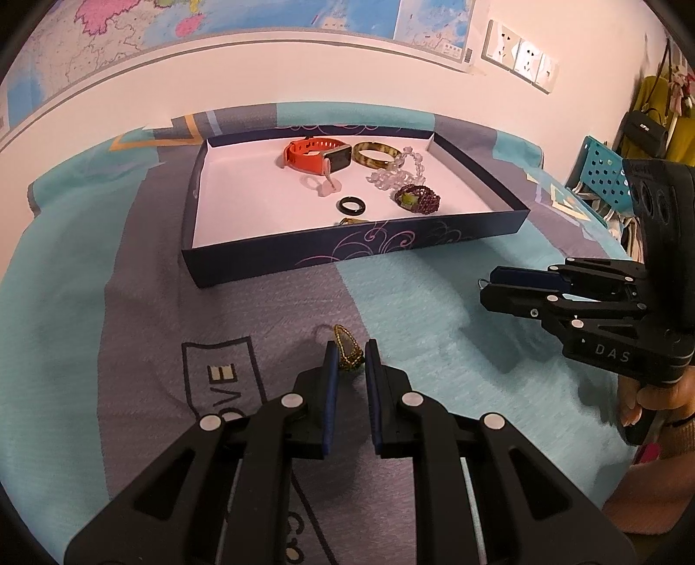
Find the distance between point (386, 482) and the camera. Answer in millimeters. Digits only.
95

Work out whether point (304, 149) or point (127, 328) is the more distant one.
point (304, 149)

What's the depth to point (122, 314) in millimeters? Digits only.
123

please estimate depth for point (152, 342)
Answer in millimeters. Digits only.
118

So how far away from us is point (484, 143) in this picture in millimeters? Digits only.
430

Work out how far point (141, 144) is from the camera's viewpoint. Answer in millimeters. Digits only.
236

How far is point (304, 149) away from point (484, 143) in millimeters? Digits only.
379

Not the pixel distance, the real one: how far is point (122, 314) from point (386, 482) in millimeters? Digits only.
178

